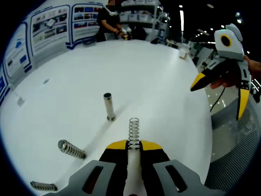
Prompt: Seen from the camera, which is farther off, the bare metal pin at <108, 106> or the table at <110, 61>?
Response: The table.

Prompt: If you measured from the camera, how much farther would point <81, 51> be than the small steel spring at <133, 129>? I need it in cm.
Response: About 41.9 cm.

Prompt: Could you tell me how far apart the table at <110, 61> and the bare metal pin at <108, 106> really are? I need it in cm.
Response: About 30.5 cm.

